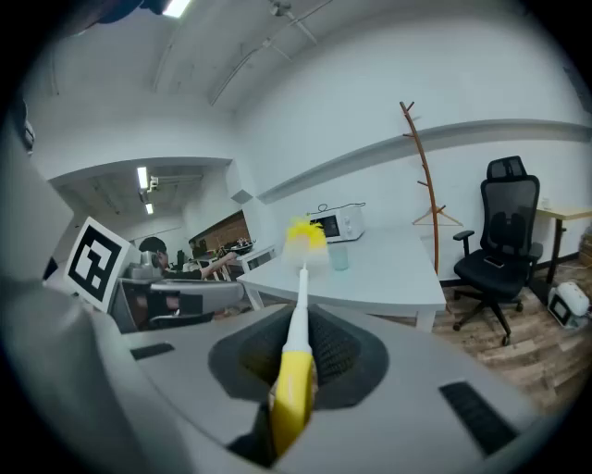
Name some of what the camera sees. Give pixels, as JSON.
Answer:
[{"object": "handle", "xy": [294, 390]}]

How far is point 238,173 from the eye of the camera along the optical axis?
5.826ft

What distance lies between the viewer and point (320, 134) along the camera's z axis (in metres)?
1.185

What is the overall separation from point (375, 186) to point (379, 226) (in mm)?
371

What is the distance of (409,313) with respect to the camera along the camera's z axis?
276 mm

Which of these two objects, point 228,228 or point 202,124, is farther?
point 228,228

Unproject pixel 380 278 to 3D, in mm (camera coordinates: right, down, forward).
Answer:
(274, 147, 430)

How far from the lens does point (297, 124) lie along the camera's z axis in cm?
128.3

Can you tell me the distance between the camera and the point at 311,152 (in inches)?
50.84

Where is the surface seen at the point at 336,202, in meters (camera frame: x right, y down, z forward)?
(0.371, -0.346, 1.412)

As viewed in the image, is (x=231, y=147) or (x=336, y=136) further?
(x=231, y=147)

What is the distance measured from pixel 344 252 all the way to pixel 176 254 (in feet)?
20.381

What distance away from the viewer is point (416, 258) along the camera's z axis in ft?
1.496

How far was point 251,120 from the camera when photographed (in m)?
1.633

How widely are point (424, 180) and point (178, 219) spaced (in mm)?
6870

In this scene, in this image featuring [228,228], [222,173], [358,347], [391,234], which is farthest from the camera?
[228,228]

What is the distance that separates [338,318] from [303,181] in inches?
64.70

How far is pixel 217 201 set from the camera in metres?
2.805
